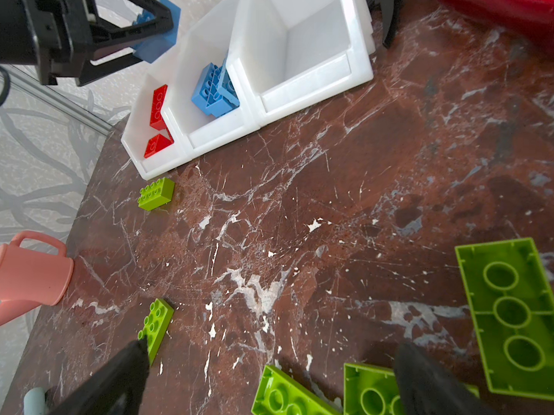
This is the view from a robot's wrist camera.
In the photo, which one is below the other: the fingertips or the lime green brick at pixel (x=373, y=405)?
The lime green brick at pixel (x=373, y=405).
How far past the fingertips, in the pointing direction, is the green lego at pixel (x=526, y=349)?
1.4 cm.
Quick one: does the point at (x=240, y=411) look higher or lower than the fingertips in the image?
Lower.
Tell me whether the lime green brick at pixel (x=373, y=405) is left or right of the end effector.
Right.
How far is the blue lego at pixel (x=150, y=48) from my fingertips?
26.3 cm.
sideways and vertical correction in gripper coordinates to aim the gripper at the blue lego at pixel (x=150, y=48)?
Left: 10.6 cm, then up: 10.0 cm.
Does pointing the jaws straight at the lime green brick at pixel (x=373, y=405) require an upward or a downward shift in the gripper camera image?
Down.
